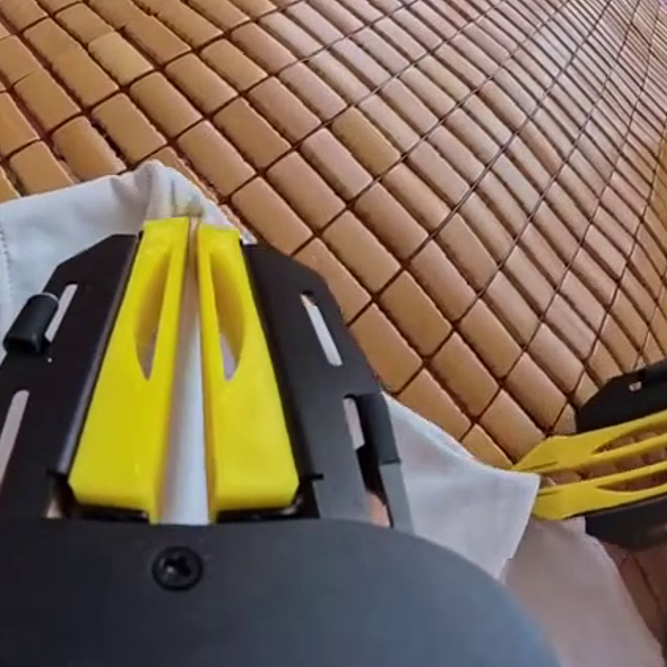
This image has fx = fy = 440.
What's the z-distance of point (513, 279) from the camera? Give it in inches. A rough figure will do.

The depth is 10 inches.

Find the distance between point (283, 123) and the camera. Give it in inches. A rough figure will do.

9 inches, roughly.

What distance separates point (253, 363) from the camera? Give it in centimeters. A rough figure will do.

Roughly 8 centimeters.

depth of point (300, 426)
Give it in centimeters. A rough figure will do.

That's 8 centimeters.

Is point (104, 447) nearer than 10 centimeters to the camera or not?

yes

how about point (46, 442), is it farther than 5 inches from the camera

no

